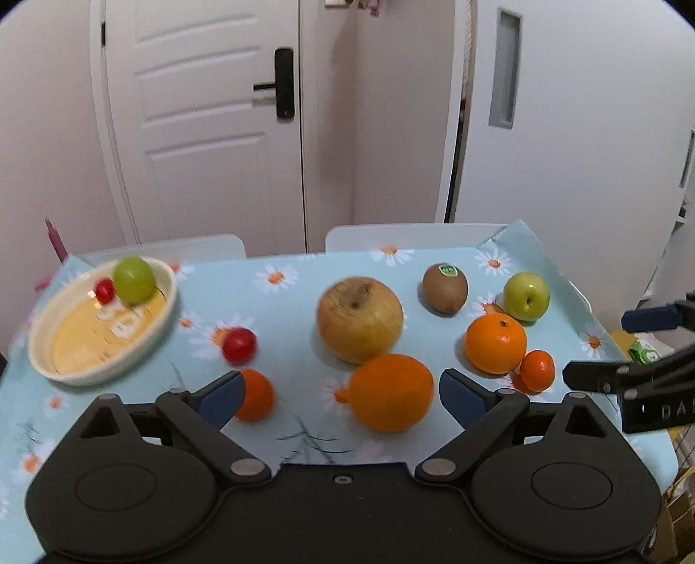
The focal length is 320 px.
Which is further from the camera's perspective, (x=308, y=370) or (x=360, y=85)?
(x=360, y=85)

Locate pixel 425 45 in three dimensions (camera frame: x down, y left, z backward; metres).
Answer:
(-0.412, -0.133, -0.391)

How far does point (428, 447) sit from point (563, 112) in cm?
54.5

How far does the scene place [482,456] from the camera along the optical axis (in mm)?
63

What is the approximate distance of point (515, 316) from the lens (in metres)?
0.309

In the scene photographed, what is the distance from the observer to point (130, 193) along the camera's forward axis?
108.0 cm

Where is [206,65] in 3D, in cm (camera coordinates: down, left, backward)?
(-83.1, 48.5, -84.4)

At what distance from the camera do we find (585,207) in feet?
1.635

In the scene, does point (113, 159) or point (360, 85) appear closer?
point (360, 85)

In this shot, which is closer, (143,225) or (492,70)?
(492,70)

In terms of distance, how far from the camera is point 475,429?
0.242 feet

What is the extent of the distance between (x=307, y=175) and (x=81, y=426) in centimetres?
122.9

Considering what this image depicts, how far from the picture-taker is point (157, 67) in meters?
0.799

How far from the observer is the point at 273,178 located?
1.169 metres

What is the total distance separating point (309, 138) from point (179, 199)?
576 millimetres

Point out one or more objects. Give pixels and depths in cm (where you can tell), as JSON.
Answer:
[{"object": "green fruit", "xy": [134, 280], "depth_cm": 30.0}, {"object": "white door", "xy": [204, 122], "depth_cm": 98.1}, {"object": "kiwi", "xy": [445, 287], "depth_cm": 31.6}, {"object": "green apple", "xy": [527, 296], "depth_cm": 29.5}, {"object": "cream oval dish", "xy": [52, 360]}, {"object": "small tangerine", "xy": [259, 395], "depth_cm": 21.8}]

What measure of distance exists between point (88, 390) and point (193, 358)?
0.387 feet

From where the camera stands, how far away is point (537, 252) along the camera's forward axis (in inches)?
14.13
